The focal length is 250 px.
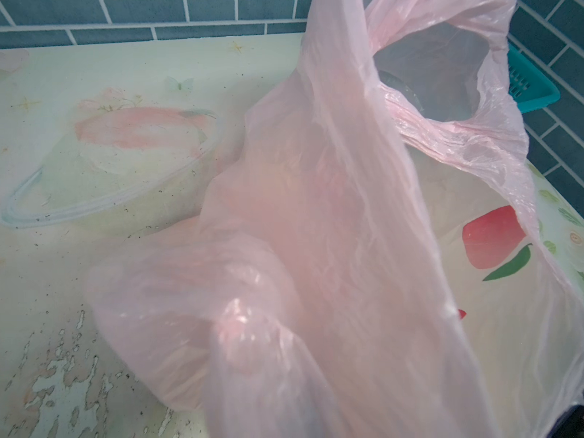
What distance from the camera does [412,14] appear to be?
0.119 meters

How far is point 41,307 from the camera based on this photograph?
240 millimetres

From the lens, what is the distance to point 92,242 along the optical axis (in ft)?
0.905

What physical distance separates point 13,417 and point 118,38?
520mm

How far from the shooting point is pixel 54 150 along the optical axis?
1.056ft

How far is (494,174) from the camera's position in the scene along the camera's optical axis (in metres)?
0.137

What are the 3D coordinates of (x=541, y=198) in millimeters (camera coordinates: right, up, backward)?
(466, 36, -443)

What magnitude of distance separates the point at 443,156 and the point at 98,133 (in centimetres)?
40.5

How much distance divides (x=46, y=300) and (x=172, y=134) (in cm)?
23.0

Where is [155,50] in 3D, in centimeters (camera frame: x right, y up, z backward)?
(-22.8, 26.2, -44.2)

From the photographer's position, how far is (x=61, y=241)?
27.1 centimetres

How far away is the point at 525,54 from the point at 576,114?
0.152 meters

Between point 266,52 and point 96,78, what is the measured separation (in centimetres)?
28.2

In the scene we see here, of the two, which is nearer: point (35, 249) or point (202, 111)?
point (35, 249)

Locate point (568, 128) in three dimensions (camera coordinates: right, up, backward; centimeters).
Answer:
(54.8, 16.7, -47.9)

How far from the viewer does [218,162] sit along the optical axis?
1.162 feet

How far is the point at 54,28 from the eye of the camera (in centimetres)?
41.8

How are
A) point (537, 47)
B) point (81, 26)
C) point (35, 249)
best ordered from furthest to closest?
point (537, 47)
point (81, 26)
point (35, 249)

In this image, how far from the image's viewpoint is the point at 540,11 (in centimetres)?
48.4

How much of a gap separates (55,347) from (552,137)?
85.1 cm

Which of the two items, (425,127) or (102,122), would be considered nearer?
(425,127)

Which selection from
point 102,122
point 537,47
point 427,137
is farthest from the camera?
point 537,47
